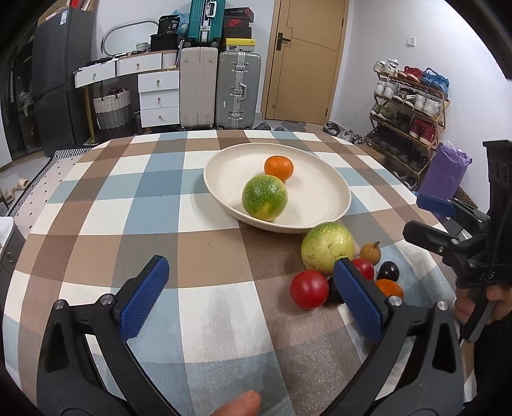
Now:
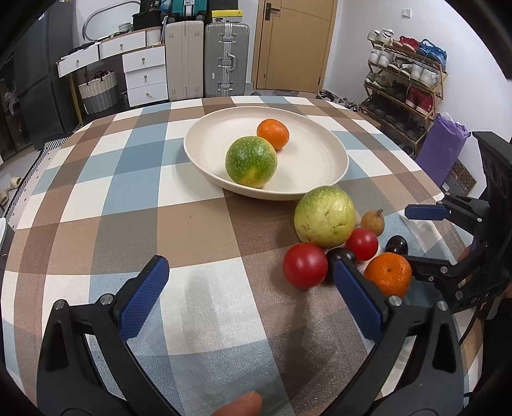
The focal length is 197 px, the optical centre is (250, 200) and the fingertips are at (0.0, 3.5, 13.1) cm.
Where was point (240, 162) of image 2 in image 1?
[256, 198]
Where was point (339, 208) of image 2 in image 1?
[340, 241]
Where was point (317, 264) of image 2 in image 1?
[320, 288]
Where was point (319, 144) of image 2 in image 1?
[324, 181]
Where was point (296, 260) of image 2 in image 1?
[302, 283]
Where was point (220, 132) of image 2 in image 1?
[236, 167]
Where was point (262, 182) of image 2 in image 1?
[274, 216]
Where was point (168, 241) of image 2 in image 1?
[187, 263]
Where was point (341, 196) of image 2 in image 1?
[342, 231]
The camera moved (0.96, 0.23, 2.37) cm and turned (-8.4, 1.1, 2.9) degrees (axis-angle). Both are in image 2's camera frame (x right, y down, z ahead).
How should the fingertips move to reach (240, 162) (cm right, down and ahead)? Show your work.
Match in image 1: (256, 198)
Lens distortion: small
Without the rotation = (256, 198) rotated by (8.4, -1.1, -2.9) degrees = (251, 169)
Parallax in x = 251 - 240 = 11 px
Pixels from centre = 251 - 250 = 1 px
Depth = (focal length × move right - pixels from centre × move ahead) / parallax = (197 × 0.96 - 1 × 2.37) / 11 = (189.12 - 2.37) / 11 = 186.75 / 11 = 17.0 cm
Right of the camera = (x - centre x) × depth / focal length = (240 - 250) × 17.0 / 197 = -0.9 cm
Down from the camera = (y - centre y) × depth / focal length = (162 - 200) × 17.0 / 197 = -3.3 cm
Offset = (right, down, depth) - fingertips = (-0.9, -3.3, 17.0) - (0.0, 3.5, 13.1) = (-0.9, -6.8, 3.9) cm
Is that point where the fingertips would close? no
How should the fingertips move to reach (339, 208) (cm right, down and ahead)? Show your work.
Match in image 1: (340, 241)
Lens distortion: small
Without the rotation = (340, 241) rotated by (8.4, -1.1, -2.9) degrees = (335, 207)
Parallax in x = 335 - 339 = -4 px, too small to triangulate
Depth by eye ≈ 12.7 cm
Right of the camera ≈ 6.2 cm
Down from the camera ≈ 0.5 cm
Offset = (right, down, depth) - fingertips = (6.2, 0.5, 12.7) - (0.0, 3.5, 13.1) = (6.2, -3.0, -0.4) cm
Is that point where the fingertips would close? no
